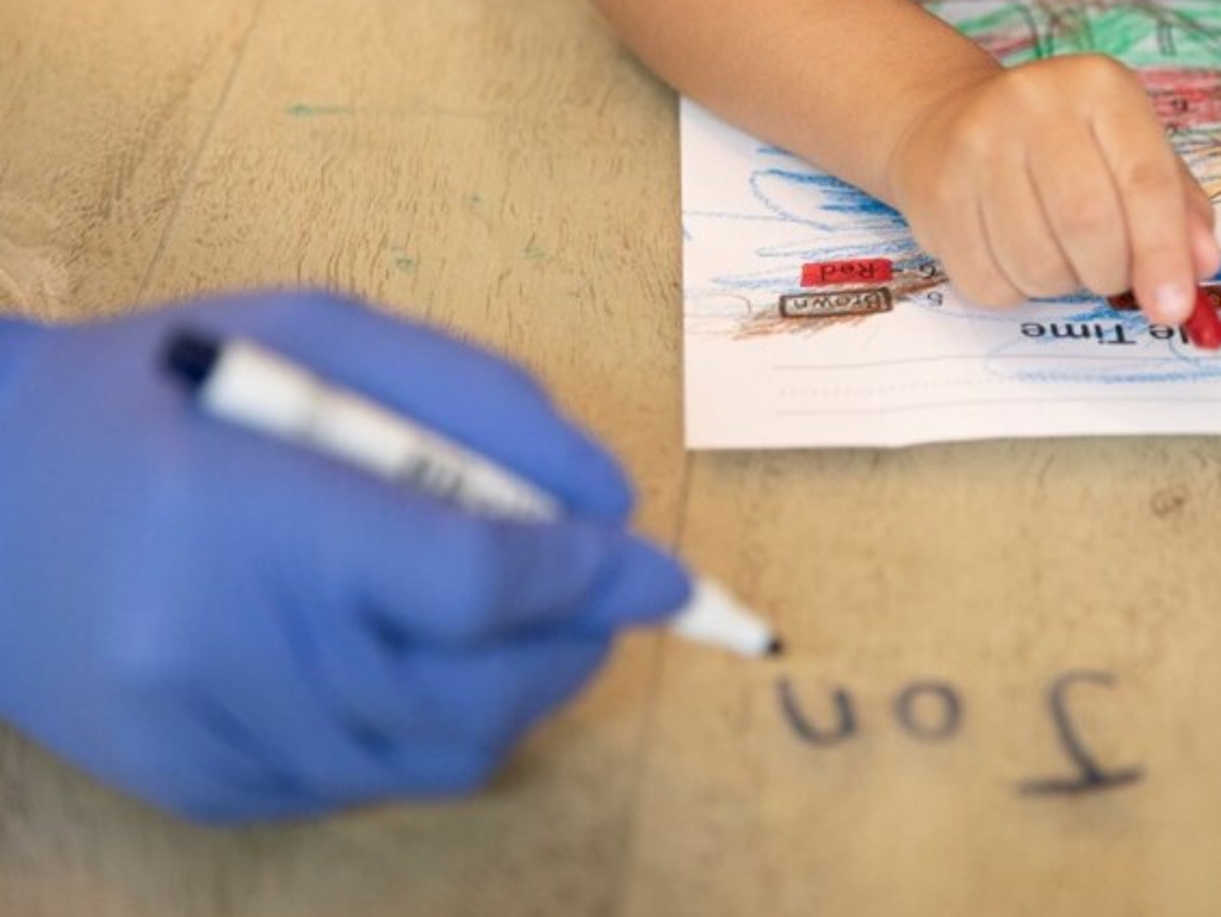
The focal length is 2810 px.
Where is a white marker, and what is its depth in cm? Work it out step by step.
Pixel: (406, 456)
Edges: (169, 344), (777, 641)
Size in pixels = √((777 - 169)² + (641 - 344)²) = 677 px
Physical size ≈ 11.9 cm
Distance = focal length · physical size / size in pixels = 2810 · 11.9 / 677 = 49.4 cm
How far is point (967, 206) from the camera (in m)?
0.595
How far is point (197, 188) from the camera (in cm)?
65.2
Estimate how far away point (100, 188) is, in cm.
65.2
